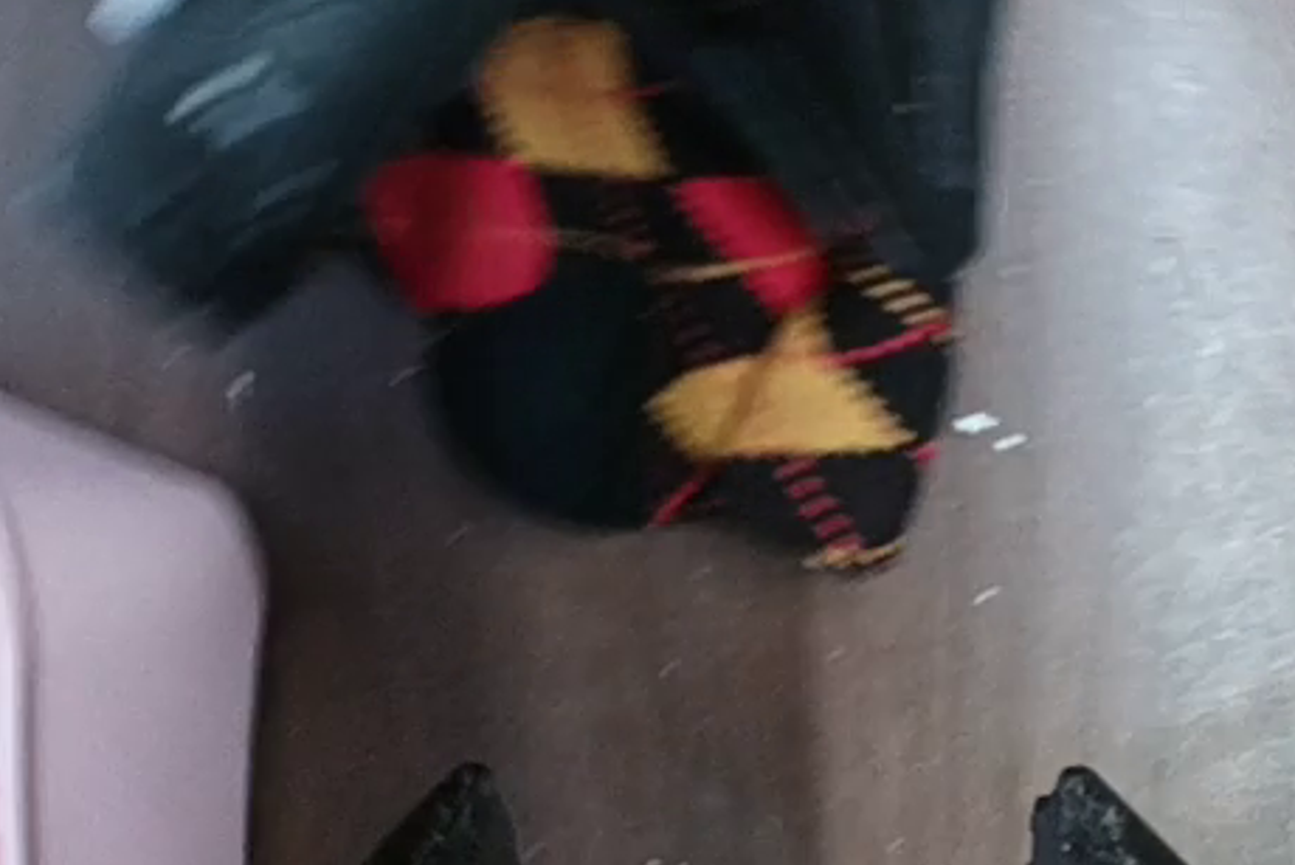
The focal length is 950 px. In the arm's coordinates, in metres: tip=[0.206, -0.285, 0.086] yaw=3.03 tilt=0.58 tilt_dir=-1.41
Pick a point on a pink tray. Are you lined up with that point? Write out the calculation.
Pink tray: at (46, 590)
Where the gripper would land: (843, 667)
Offset right in the image ~ -0.117 m
Offset up in the image ~ 0.014 m
Image right, in the arm's axes = (cos(yaw), sin(yaw)) = (cos(3.03), sin(3.03)) = (-0.994, 0.111)
Image up, in the arm's axes = (-sin(yaw), cos(yaw)) = (-0.111, -0.994)
Move = offset right * image right + offset up * image up = -0.117 * (-0.994, 0.111) + 0.014 * (-0.111, -0.994) = (0.115, -0.027) m
Goal = tip + move = (0.206, -0.285) + (0.115, -0.027) = (0.321, -0.312) m
Length of the move = sqrt(0.115**2 + (-0.027)**2) = 0.118 m
Lined up (within 0.02 m)? 0.118 >= 0.02, so no
